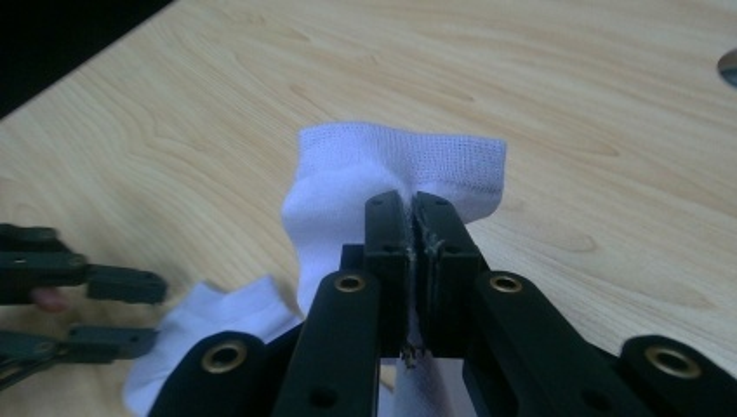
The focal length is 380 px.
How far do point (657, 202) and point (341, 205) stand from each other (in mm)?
190

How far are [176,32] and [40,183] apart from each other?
0.21 m

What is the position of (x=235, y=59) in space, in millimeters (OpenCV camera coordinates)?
(-128, -143, 364)

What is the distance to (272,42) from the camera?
0.37m

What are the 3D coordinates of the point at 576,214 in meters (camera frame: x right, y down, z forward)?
(0.116, 0.004, 0.209)

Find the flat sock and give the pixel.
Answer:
(216,327)

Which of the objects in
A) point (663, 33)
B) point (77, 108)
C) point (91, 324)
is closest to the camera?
point (91, 324)

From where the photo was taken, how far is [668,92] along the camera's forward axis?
0.24 m

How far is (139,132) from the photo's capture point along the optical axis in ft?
1.10

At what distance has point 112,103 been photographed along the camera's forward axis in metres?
0.37

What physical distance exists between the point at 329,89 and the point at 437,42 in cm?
9.8

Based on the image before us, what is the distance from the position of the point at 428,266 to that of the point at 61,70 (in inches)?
22.63

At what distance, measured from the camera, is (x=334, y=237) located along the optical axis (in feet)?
0.39

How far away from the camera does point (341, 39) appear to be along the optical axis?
1.132 feet

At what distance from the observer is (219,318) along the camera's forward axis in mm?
212

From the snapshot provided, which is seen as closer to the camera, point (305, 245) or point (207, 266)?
point (305, 245)

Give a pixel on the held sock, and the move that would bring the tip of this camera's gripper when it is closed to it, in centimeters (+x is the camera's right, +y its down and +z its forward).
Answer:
(348, 174), offset (-1.4, -1.6, -0.5)

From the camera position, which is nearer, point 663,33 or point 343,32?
point 663,33

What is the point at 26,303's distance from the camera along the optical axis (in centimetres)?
20.9
